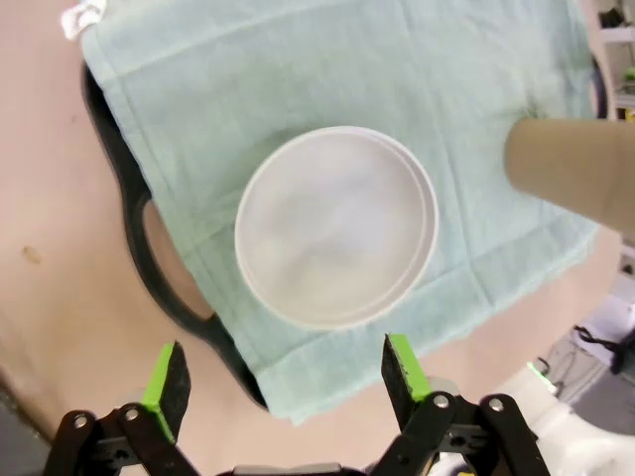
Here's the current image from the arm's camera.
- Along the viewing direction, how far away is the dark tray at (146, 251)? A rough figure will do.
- approx. 0.19 m
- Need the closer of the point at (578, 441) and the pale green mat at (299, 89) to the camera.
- the pale green mat at (299, 89)
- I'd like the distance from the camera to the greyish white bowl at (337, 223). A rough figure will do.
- approx. 0.22 m
